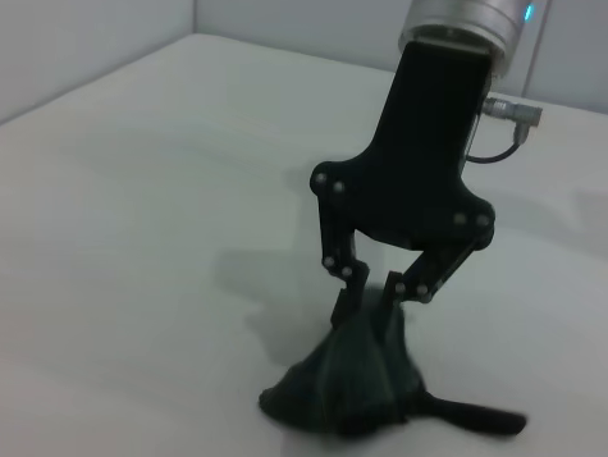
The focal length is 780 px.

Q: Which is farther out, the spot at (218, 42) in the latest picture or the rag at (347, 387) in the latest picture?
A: the spot at (218, 42) in the latest picture
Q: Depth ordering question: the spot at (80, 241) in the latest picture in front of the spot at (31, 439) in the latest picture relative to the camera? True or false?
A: false
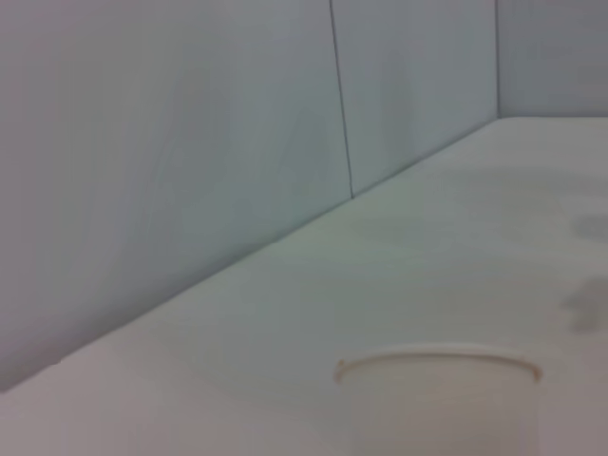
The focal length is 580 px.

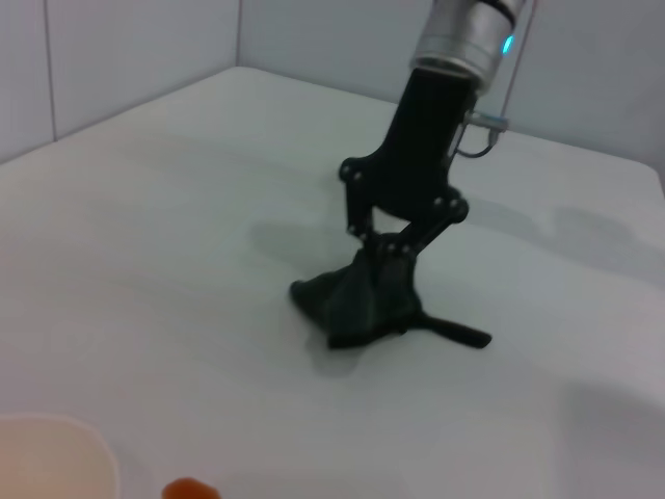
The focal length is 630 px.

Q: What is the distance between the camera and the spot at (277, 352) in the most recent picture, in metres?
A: 0.404 metres
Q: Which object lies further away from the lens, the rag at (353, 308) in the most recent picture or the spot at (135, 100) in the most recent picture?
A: the spot at (135, 100) in the most recent picture
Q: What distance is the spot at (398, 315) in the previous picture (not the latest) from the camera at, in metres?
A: 0.387 metres
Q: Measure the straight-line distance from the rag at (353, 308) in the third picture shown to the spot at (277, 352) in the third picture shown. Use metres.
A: 0.056 metres
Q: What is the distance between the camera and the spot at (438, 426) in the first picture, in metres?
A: 0.391 metres
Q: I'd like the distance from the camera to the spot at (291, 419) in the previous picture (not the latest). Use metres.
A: 0.305 metres
